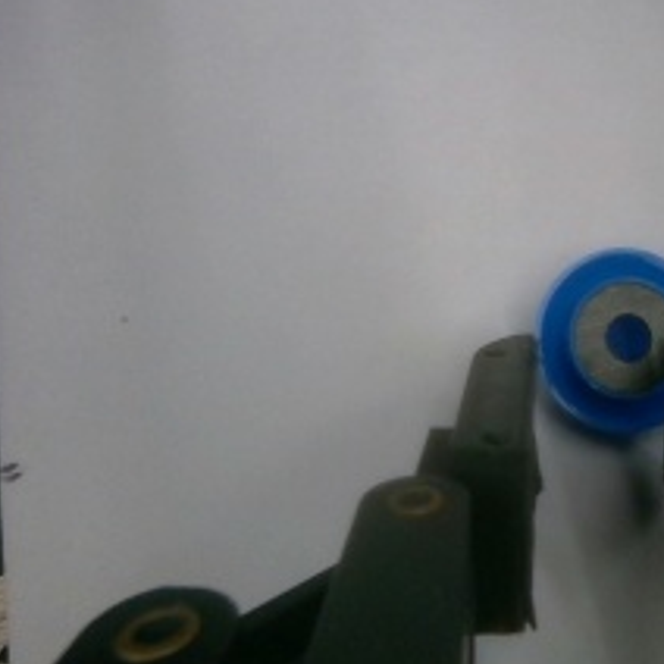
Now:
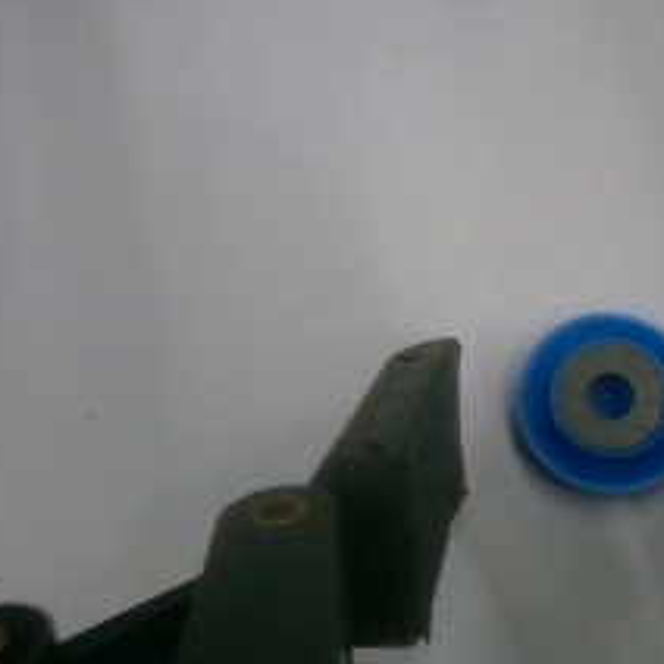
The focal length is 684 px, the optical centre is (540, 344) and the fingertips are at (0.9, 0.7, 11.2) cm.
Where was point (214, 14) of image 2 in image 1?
out of view
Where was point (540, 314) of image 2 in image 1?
[562, 249]
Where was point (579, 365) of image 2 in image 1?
[598, 306]
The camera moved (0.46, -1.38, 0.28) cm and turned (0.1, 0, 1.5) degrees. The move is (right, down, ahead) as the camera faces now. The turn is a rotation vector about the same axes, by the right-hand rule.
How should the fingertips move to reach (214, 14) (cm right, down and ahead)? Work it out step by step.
Same point in image 1: out of view, so can't triangulate
Depth ≈ 13.8 cm
Right of the camera = (x − centre x) × depth ÷ focal length = (214 − 540) × 13.8 ÷ 684 = -6.6 cm
Down from the camera = (y − centre y) × depth ÷ focal length = (14 − 344) × 13.8 ÷ 684 = -6.7 cm
Offset = (right, down, depth) − fingertips = (-6.6, -6.7, 13.8) − (0.9, 0.7, 11.2) = (-7.5, -7.4, 2.6) cm
If I closed now, would that point be between the fingertips? no
